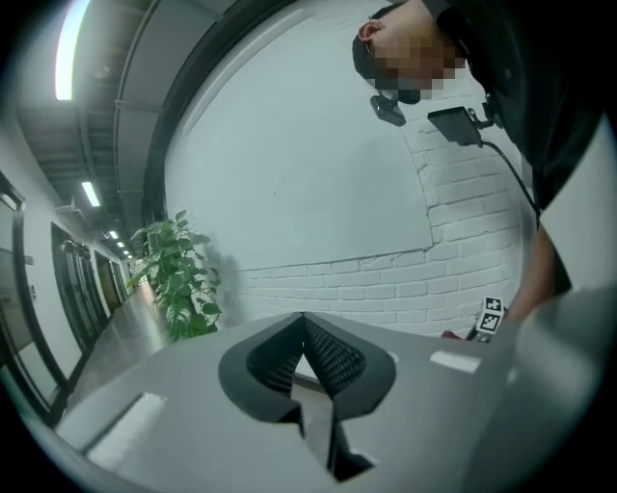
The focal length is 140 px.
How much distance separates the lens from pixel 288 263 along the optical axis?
709 mm

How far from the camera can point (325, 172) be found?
0.528m

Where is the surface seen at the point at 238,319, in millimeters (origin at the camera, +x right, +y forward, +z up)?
(-602, 1131, -642)

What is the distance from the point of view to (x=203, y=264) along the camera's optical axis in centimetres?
123.9

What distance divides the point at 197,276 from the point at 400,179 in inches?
54.10

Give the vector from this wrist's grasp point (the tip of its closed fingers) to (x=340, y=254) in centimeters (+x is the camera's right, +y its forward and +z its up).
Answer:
(12.5, 46.0, 1.9)

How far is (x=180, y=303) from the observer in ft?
2.366

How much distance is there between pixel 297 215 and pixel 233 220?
1.579 ft

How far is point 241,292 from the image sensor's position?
39.00 inches

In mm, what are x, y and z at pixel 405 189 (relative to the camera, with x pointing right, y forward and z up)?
(322, 409, 188)

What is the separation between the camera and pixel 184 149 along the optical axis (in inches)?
45.31

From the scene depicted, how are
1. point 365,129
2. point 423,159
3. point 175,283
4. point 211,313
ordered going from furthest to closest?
1. point 211,313
2. point 175,283
3. point 365,129
4. point 423,159

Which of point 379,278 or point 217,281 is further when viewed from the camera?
point 217,281

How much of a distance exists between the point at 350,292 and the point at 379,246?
9.08 inches

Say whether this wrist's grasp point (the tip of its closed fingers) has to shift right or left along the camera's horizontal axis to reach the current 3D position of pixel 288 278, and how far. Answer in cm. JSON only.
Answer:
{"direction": "left", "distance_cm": 10.4}

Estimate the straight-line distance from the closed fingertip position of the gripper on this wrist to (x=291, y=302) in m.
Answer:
0.708

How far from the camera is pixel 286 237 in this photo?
2.232 feet

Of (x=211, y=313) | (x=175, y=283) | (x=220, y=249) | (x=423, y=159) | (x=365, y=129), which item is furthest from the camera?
(x=220, y=249)

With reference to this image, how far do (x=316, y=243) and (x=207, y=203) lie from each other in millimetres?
970

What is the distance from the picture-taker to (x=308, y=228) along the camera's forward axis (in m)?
0.614

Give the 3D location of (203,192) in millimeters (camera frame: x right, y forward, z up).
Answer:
(-847, 1008, 444)

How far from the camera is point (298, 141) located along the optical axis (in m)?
0.549

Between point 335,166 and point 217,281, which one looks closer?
point 335,166

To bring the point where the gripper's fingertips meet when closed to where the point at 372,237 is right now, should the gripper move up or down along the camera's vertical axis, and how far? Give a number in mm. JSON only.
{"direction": "up", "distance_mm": 85}

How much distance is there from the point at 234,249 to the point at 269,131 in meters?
0.737

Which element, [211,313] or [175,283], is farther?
[211,313]

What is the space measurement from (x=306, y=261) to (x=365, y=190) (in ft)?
1.268
